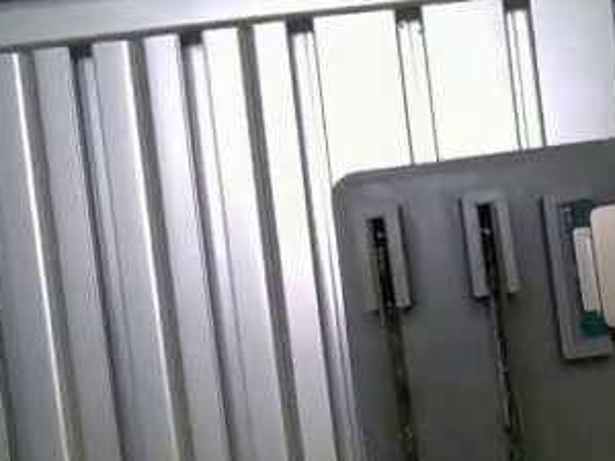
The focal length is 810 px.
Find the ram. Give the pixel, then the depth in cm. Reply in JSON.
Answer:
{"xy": [503, 353], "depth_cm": 26.1}

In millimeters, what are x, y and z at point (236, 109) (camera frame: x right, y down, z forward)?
(-24, -43, 307)

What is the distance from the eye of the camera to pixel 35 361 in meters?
0.310

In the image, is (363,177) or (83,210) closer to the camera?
(363,177)

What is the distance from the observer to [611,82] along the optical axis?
0.940 ft

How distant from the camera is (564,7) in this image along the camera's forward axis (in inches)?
11.48

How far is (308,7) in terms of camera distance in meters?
0.305

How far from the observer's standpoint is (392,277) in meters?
0.264

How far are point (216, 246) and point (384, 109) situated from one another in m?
0.079

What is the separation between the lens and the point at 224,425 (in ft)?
0.975

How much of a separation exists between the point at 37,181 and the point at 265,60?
0.308 feet

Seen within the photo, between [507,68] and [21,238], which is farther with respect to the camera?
[21,238]

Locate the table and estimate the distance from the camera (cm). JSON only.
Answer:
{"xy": [56, 353], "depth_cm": 30.9}

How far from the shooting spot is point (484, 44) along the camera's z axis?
0.295 m

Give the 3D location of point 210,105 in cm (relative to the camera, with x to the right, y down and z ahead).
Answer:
(-3.4, -4.5, 31.0)

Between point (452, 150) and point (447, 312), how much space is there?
59 mm

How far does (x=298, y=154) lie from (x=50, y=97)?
9.2 cm

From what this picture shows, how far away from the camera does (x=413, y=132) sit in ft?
0.979
